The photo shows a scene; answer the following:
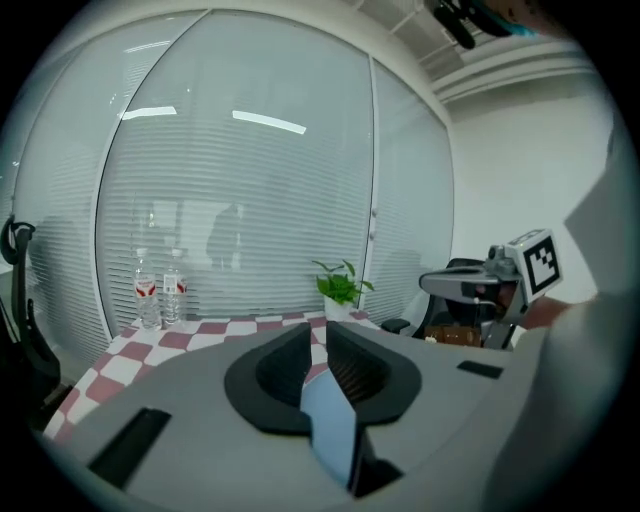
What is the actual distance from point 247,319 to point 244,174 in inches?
19.12

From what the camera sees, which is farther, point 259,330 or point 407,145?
point 407,145

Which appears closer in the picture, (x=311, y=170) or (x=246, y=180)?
(x=246, y=180)

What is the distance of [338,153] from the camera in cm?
56.1

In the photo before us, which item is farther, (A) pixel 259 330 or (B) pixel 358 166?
(B) pixel 358 166

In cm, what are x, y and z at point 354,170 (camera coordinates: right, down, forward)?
(15.7, -36.1, 60.6)

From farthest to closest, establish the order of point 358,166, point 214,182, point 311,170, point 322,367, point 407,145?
point 407,145 → point 358,166 → point 311,170 → point 214,182 → point 322,367

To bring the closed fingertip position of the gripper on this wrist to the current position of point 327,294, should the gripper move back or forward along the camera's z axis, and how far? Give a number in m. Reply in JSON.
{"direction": "forward", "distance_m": 0.389}

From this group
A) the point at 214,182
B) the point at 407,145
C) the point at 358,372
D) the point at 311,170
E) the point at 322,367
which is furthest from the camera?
the point at 407,145

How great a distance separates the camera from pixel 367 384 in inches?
2.61

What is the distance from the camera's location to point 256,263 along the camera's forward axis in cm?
49.5

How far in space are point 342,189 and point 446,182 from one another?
1168mm

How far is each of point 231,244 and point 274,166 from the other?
0.992ft

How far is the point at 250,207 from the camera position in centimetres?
46.1

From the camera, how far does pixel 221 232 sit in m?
0.433

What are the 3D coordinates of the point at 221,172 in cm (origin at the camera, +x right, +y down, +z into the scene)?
(-31.1, -25.6, 40.0)

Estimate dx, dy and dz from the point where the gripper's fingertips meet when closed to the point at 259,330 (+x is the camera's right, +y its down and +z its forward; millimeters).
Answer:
(-189, 185, 303)

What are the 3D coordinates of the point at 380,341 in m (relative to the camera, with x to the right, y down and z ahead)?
(0.035, 0.051, 0.075)

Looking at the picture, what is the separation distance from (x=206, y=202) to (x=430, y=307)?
4.429 ft

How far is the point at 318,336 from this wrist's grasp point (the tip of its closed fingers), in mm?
371

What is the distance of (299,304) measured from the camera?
58.1cm

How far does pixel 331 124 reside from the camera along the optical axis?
52.7 centimetres

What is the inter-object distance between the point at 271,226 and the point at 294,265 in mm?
165

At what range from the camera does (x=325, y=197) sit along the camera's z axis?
568 mm

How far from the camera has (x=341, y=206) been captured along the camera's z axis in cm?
60.4

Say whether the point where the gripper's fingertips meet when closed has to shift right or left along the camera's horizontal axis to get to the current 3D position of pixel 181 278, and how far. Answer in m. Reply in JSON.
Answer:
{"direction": "left", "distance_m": 0.389}

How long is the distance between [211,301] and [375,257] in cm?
70.9
